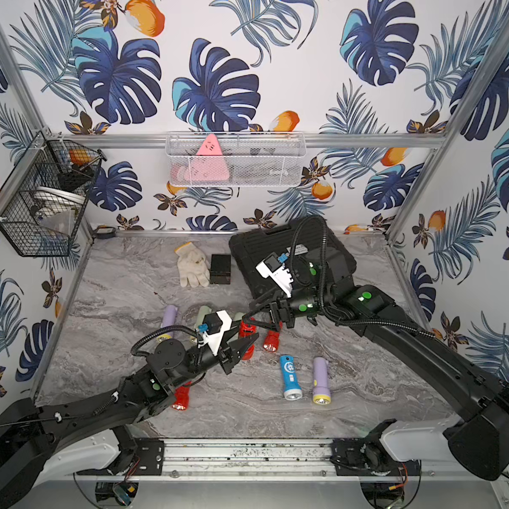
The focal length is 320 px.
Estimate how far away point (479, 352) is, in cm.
83.7
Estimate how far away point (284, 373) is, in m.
0.874
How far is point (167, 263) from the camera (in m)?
1.154
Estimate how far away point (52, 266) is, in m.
1.027
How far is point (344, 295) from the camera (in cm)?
59.0
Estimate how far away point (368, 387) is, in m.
0.872
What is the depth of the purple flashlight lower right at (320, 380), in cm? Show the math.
Real size ≈ 13.2 cm
Opposite edges: (320, 355), (320, 405)
Size in the image = 405 - 355 = 50 px
Depth = focal length · real size / size in the image = 320 · 13.2 / 50 = 84.5 cm
